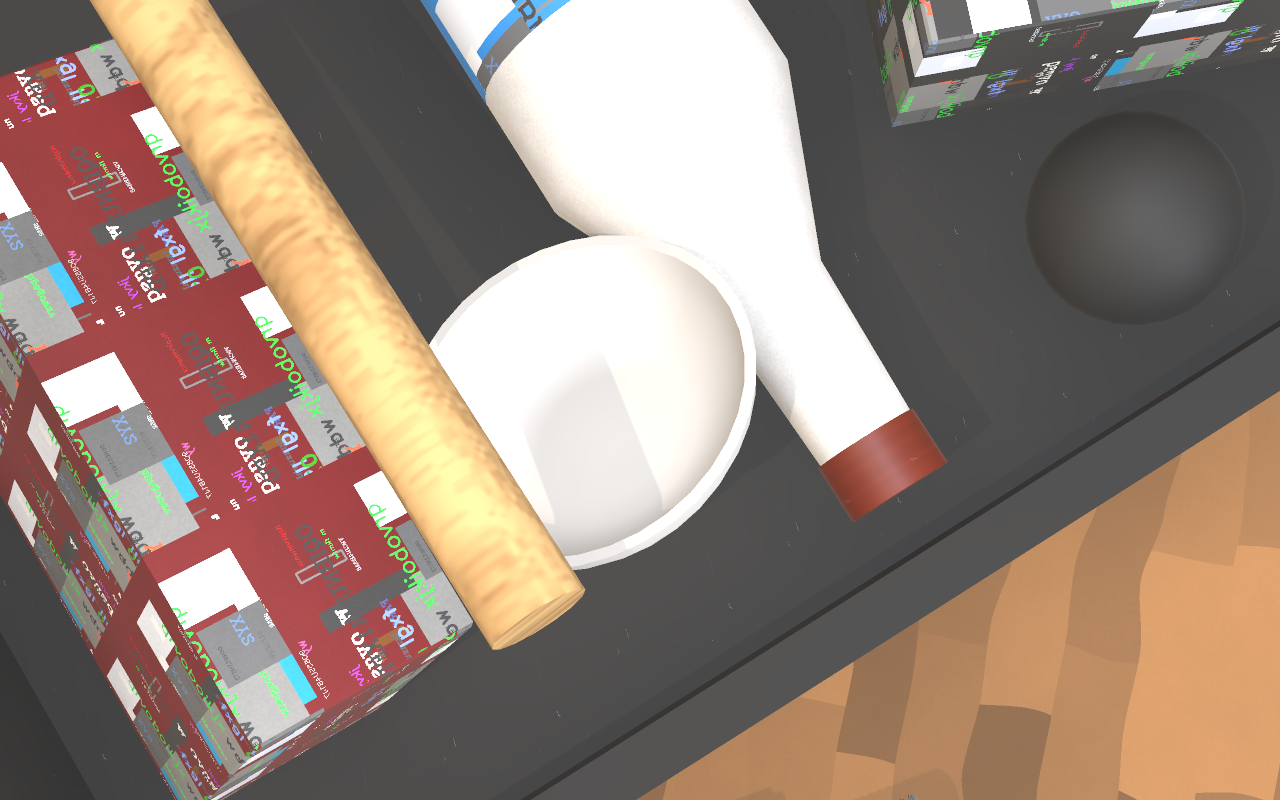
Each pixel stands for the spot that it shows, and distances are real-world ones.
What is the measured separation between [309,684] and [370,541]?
3.8 centimetres

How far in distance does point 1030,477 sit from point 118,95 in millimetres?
272

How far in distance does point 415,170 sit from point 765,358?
0.419 ft

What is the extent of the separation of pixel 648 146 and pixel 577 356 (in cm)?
6.4

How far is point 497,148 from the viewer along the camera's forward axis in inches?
21.81

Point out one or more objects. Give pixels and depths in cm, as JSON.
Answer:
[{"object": "bottle", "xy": [702, 183], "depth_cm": 48.4}]

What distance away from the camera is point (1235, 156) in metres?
0.554

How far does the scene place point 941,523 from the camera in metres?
0.538

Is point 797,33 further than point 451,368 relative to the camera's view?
Yes

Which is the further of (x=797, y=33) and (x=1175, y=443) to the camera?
(x=797, y=33)

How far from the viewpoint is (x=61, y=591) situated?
502 mm

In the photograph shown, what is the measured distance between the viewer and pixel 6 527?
0.537m

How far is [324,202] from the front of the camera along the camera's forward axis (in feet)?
1.465

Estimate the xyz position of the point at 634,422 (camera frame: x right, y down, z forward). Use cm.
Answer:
(-0.1, 0.6, 49.6)

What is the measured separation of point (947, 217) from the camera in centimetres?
55.1

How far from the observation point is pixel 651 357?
504mm

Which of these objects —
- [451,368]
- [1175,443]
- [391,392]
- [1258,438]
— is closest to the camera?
[391,392]

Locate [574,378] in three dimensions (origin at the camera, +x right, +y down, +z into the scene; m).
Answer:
(-0.018, -0.006, 0.510)
